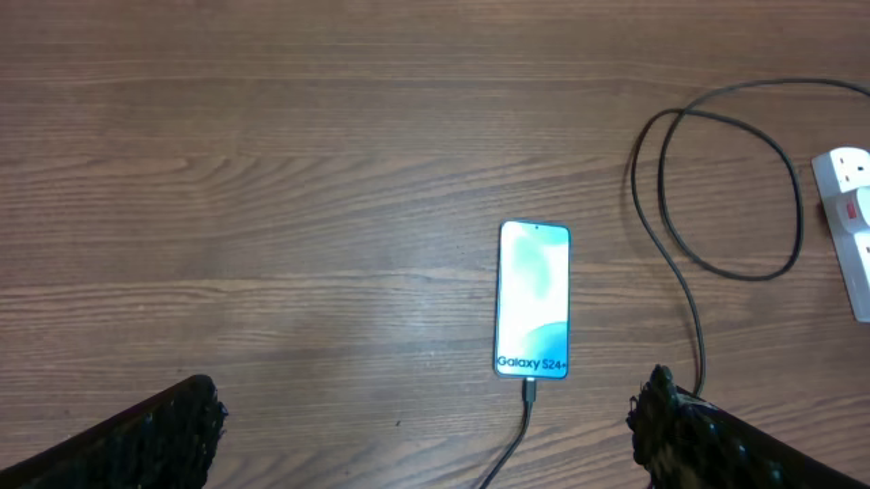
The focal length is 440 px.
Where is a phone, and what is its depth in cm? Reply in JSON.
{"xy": [533, 314], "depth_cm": 44.8}
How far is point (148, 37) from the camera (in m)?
0.458
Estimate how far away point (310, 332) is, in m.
0.421
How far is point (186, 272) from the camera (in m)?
0.415
